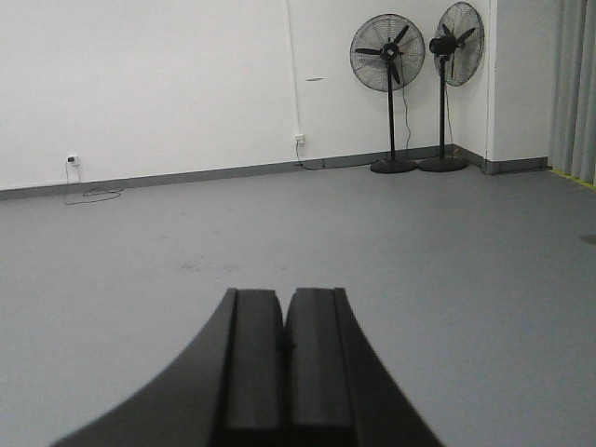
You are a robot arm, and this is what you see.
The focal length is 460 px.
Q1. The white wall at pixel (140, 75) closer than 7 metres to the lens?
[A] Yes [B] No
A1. A

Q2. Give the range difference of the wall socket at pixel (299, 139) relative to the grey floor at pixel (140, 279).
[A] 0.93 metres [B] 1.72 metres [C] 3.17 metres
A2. B

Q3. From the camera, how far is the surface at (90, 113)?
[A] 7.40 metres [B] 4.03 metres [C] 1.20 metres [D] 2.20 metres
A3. B

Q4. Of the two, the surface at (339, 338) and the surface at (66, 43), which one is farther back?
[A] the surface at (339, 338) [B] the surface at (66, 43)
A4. B

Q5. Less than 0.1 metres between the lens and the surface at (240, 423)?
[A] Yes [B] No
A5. A

